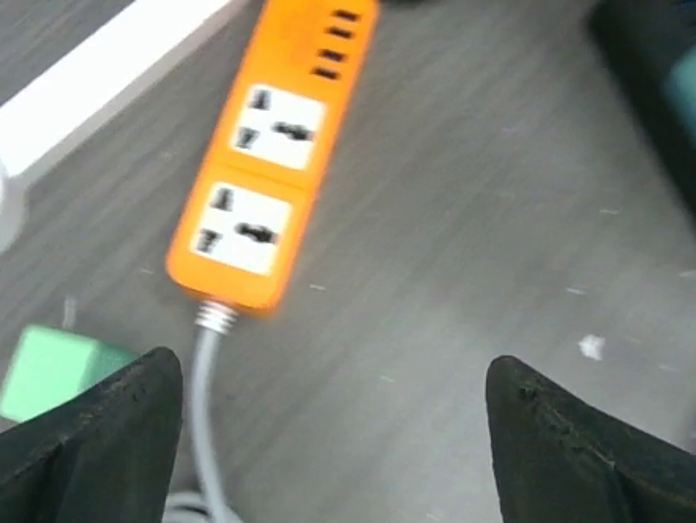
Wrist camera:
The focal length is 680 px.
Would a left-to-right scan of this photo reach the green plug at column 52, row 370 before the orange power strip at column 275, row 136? yes
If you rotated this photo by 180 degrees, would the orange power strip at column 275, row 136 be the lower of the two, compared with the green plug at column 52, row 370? yes
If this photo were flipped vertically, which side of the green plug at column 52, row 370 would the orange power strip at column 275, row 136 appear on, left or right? right
